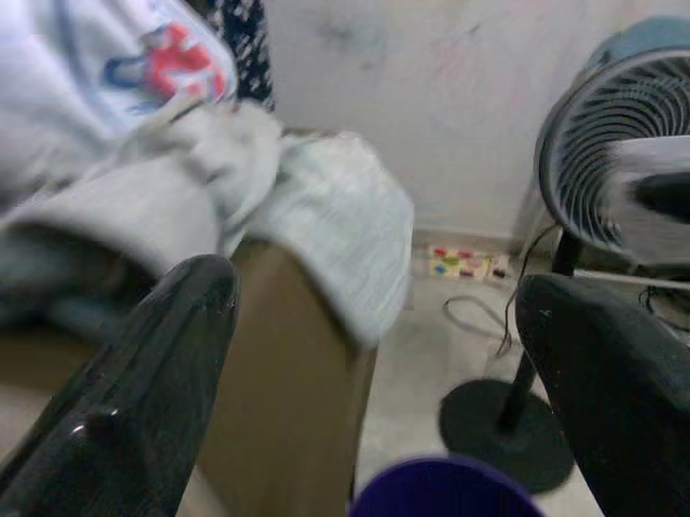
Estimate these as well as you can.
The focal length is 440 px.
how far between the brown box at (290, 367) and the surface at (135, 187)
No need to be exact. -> 134 mm
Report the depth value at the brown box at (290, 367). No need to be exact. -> 251 mm
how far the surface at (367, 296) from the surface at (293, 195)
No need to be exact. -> 89 mm
